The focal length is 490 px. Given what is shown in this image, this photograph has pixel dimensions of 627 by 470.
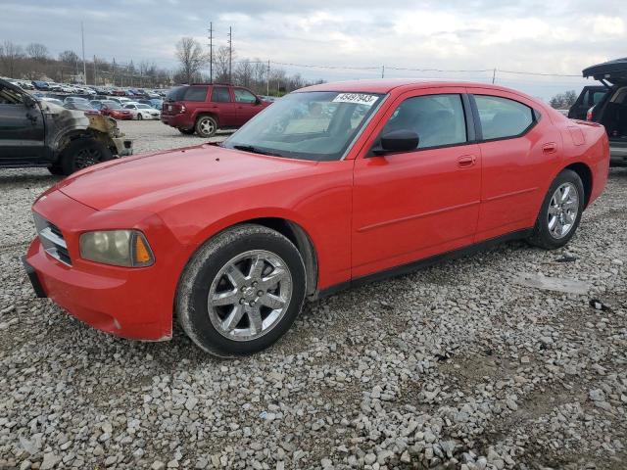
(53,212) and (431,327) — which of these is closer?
(53,212)

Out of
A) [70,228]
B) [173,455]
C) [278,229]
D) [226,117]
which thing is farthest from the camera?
[226,117]

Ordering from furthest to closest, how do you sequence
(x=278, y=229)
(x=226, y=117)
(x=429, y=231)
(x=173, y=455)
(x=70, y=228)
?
(x=226, y=117), (x=429, y=231), (x=278, y=229), (x=70, y=228), (x=173, y=455)

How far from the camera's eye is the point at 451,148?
360 cm

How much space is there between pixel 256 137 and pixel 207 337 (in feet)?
5.61

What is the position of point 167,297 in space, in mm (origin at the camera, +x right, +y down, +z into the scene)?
(-752, 319, 2494)

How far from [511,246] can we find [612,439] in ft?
9.39

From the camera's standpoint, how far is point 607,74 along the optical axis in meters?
7.78

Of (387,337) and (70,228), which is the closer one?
(70,228)

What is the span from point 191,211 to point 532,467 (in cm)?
195

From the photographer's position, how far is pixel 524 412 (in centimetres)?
238

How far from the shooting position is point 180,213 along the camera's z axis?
247 cm

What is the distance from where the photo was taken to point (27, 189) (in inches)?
299

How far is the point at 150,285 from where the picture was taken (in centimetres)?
243

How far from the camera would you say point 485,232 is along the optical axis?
4.00m

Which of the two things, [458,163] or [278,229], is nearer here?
[278,229]

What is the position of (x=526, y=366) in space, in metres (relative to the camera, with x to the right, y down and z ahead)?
(1.22, 0.75, 2.78)

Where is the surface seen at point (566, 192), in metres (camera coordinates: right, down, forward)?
(2.42, -0.41, 4.64)

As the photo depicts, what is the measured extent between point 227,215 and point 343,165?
0.85 metres

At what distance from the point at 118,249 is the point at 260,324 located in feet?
2.94

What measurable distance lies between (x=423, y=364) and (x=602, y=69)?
23.5 ft

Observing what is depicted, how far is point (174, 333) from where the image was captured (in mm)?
3100

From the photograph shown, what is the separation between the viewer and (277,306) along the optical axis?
2869 mm
